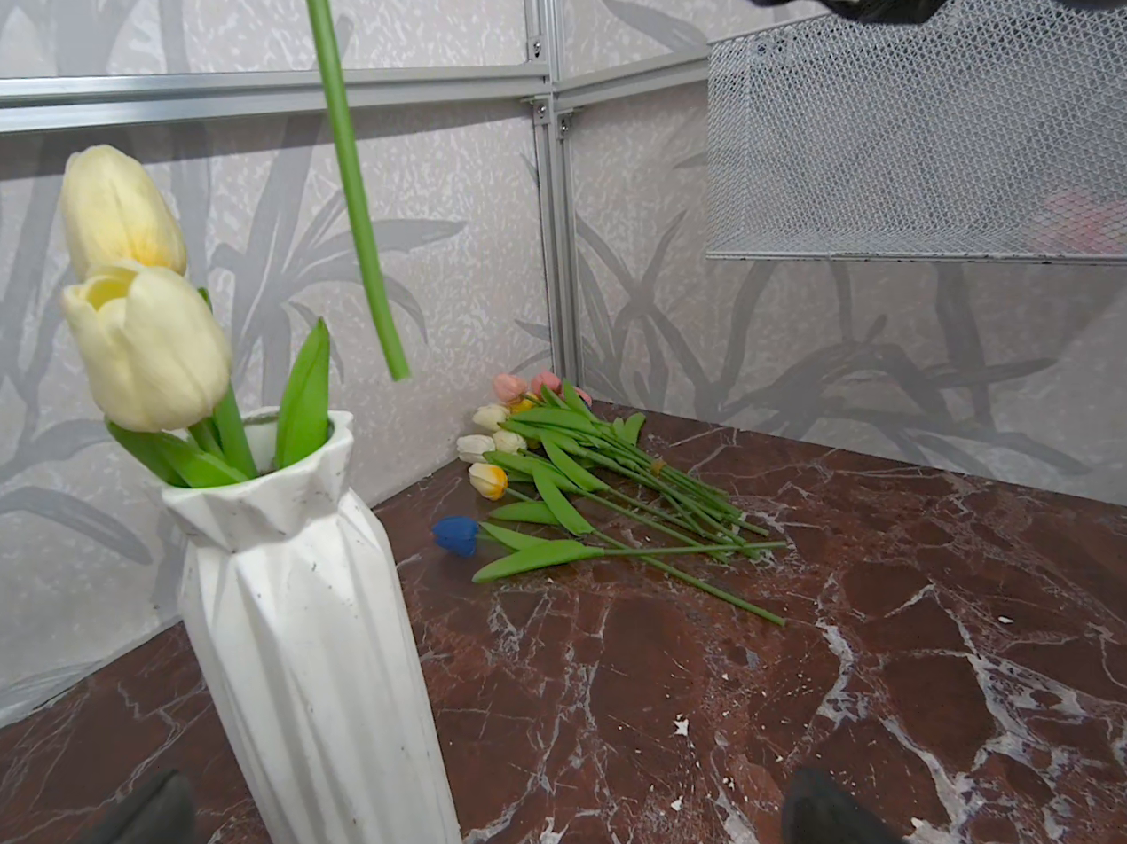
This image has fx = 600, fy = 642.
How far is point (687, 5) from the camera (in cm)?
63.8
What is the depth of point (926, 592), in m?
0.44
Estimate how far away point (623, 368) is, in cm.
86.1
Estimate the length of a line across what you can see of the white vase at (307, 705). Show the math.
True size ~ 7.4 cm
Edge pixels: (226, 730), (419, 673)
Size in the image = sqrt((419 - 226)**2 + (730 - 673)**2) = 201 px
